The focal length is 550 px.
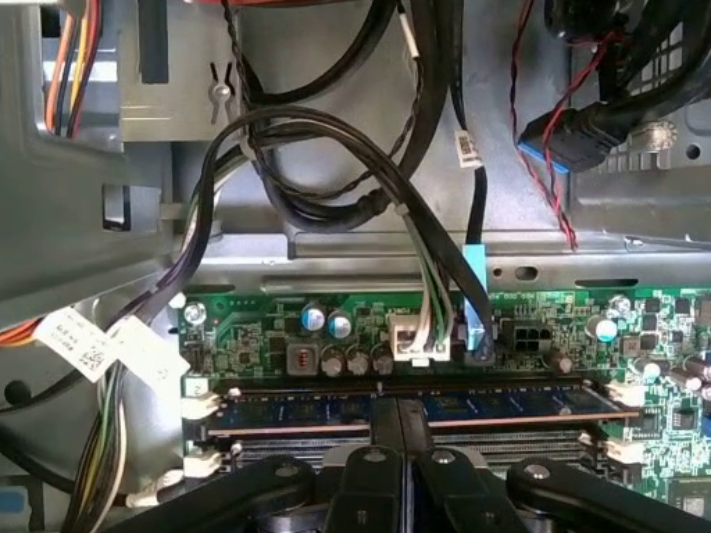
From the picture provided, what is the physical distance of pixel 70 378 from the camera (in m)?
0.186

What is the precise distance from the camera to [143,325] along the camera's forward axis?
174 millimetres

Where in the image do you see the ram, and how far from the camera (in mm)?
(495, 404), 190 mm

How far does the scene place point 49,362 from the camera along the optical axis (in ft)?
0.682

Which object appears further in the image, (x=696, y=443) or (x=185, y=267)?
(x=696, y=443)

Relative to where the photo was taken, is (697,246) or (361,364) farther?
(361,364)

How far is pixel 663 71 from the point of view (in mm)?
146

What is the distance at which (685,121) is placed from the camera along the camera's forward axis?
13.7 cm

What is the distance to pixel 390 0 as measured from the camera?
0.163 m

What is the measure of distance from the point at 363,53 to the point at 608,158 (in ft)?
0.287

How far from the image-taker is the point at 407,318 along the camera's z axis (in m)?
0.192

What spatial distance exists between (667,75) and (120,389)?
7.78 inches

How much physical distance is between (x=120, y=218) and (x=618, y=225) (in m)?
0.172

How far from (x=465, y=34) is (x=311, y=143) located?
0.071m

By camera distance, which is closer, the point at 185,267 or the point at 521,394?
the point at 185,267

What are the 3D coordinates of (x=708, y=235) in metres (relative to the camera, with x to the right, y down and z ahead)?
(0.088, -0.008, 0.135)

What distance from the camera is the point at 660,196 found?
152mm

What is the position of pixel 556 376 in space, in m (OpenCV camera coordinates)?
(0.074, 0.041, 0.203)
